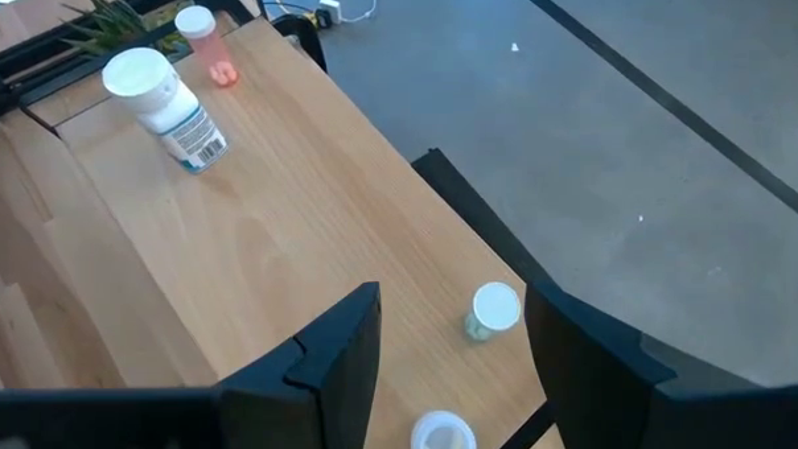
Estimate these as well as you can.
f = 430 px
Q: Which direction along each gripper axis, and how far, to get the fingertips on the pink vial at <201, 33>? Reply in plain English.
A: The hand-frame displacement from the fingertips to the pink vial at <201, 33> is 6.8 inches left, 3.1 inches up and 9.7 inches forward.
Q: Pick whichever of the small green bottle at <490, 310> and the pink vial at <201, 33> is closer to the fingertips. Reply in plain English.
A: Checking the small green bottle at <490, 310> against the pink vial at <201, 33>, the one nearer my gripper is the small green bottle.
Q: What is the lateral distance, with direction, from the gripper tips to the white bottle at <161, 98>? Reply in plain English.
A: For the fingers to line up with the white bottle at <161, 98>, the hand should shift 6.8 inches left.
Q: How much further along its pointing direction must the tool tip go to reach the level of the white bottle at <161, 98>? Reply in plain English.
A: Along where the gripper points, the separation between its tips and the white bottle at <161, 98> is 7.2 inches.
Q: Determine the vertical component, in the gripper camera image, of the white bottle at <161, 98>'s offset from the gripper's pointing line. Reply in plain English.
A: The TCP, moving up or down in the tool frame to center on the white bottle at <161, 98>, needs to go 1.4 inches up.
